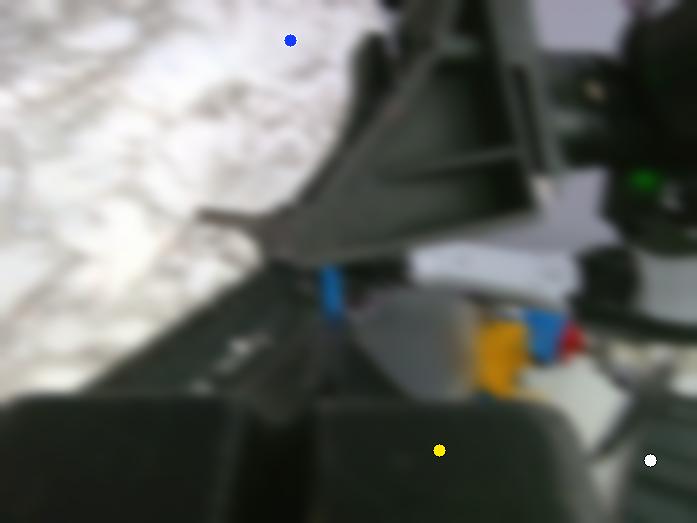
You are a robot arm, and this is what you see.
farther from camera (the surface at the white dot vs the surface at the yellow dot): surface at the white dot
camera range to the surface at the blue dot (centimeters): 57.1
